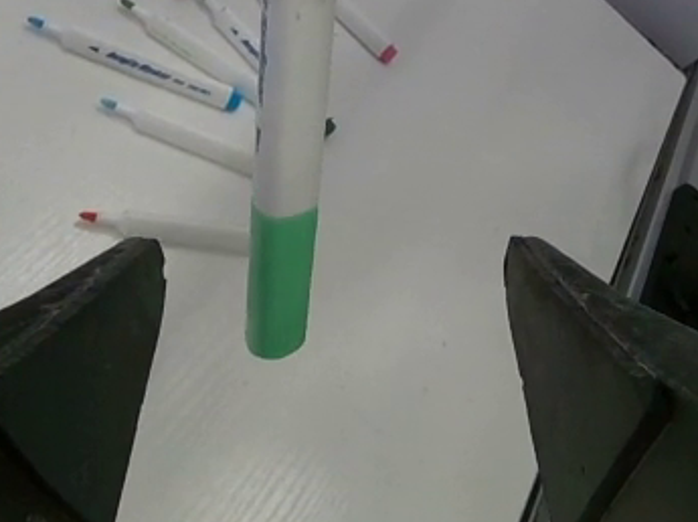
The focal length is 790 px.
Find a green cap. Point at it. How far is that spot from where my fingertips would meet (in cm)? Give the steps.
Where the fingertips would meet: at (332, 249), depth ≈ 14.9 cm
Green cap: at (282, 284), depth ≈ 14.7 cm
Forward = object depth - fingertip depth = 14.7 - 14.9 = -0.2 cm
Right of the fingertips ≈ -0.9 cm
Down from the fingertips ≈ 0.6 cm
Distance = √(forward² + right² + down²) = √((-0.2)² + (-0.9)² + 0.6²) = 1.1 cm
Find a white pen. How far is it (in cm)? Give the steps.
Pixel: (294, 9)
Opposite edges: (260, 75), (329, 79)
Apparent size = √((329 - 260)² + (79 - 75)²) = 69 px
Real size ≈ 1.2 cm
Distance from the camera = focal length · real size / apparent size = 790 · 1.2 / 69 = 13.7 cm
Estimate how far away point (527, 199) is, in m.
0.515
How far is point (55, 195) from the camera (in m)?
0.352
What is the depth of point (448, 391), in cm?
40.7
